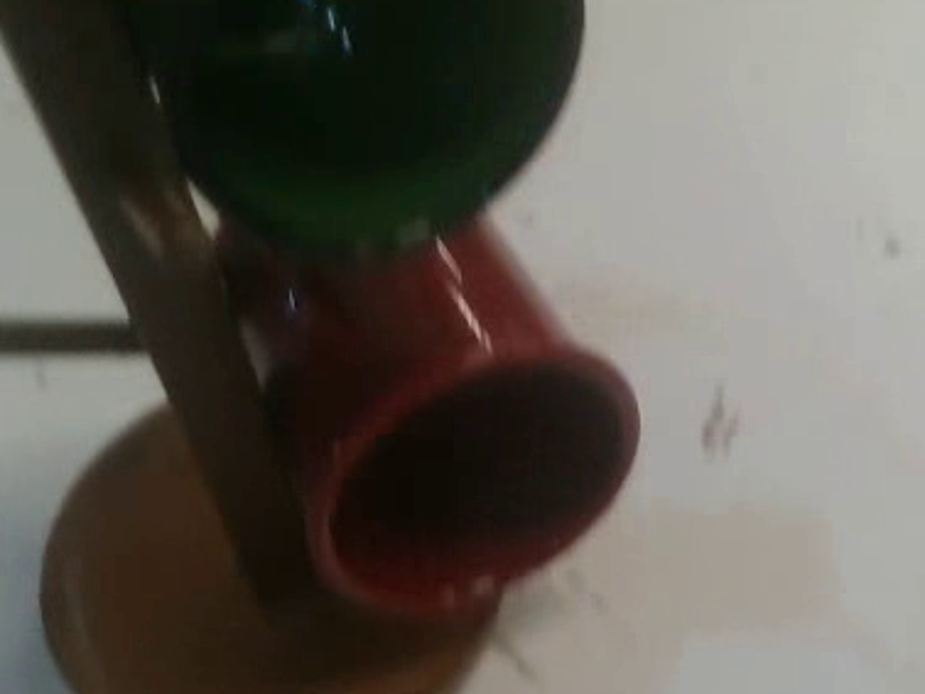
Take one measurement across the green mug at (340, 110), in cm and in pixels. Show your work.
Physical size ≈ 8.3 cm
Edges: (165, 110), (560, 110)
Size in the image = 560 - 165 = 395 px
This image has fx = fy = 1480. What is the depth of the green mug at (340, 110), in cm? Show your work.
Distance from the camera = focal length · physical size / size in the image = 1480 · 8.3 / 395 = 31.1 cm
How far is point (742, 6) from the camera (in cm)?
62.1
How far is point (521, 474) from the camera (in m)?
0.46
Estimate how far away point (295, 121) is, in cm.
33.0
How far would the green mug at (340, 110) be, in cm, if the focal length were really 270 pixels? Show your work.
Distance from the camera = focal length · physical size / size in the image = 270 · 8.3 / 395 = 5.7 cm
